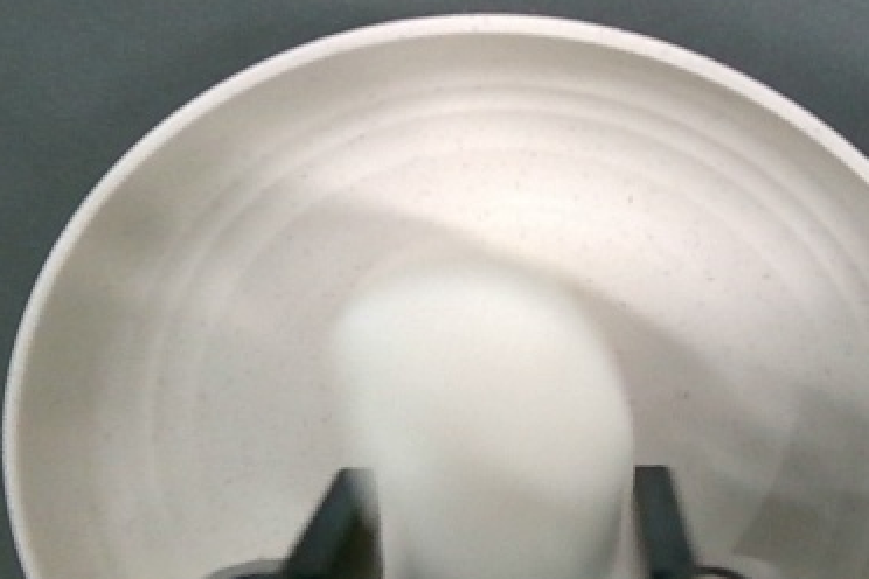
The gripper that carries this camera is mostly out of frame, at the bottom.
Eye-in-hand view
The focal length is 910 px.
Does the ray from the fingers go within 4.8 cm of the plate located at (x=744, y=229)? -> No
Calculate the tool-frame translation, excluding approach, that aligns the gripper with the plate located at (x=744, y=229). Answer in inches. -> To line the gripper up with the plate located at (x=744, y=229) in its own frame, it should move 1.8 in to the right and 2.3 in up.
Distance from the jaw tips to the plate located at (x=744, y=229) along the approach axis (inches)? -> In the pointing direction, the distance still to close between the jaws and the plate located at (x=744, y=229) is 0.6 in.
